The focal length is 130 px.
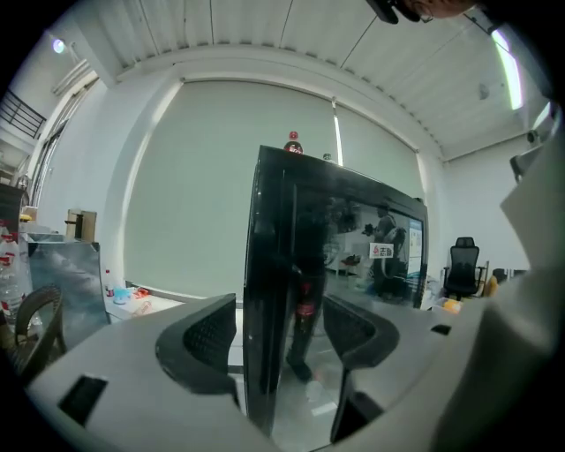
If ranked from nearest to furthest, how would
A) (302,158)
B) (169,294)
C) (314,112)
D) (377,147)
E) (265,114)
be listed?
(302,158)
(169,294)
(265,114)
(314,112)
(377,147)

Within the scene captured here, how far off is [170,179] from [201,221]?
1.420 feet

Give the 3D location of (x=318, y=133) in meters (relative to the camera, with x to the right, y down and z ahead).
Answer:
(0.369, -0.911, 1.094)

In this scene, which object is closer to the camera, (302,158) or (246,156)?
(302,158)

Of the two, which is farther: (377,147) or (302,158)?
(377,147)

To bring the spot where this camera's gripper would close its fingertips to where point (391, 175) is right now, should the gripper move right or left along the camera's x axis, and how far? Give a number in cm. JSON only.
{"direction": "right", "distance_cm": 134.8}

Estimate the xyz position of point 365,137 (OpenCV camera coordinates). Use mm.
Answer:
(995, -1070, 1221)

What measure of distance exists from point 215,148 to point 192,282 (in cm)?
103.2

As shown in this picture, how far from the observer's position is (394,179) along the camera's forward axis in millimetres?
1285

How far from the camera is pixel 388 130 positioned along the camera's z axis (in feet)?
4.311

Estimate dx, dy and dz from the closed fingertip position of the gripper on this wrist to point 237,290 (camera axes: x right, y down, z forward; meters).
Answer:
(-0.309, 0.390, 0.784)

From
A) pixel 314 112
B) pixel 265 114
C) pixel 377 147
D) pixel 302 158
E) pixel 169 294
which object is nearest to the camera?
pixel 302 158

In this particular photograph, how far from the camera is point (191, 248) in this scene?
2.764 ft

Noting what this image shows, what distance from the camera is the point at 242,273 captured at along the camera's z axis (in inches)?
35.71

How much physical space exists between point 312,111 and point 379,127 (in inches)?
41.14

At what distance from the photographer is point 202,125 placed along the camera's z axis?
884 mm

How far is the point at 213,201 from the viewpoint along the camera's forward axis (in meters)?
0.888

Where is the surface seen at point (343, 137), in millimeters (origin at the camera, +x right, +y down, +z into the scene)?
(669, -957, 1154)

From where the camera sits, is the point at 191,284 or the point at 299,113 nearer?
the point at 191,284

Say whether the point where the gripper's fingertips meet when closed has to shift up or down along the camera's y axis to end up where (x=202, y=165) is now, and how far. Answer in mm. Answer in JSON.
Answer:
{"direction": "up", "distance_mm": 536}

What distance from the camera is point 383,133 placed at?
4.292ft

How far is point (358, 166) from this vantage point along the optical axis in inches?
45.91

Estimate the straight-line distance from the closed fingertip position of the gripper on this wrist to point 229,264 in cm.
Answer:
88.4

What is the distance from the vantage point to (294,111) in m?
1.060

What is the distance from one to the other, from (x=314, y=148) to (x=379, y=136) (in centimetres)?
110.0

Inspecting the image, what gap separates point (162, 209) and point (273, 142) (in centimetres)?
101.8

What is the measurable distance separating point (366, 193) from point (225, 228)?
2.957 ft
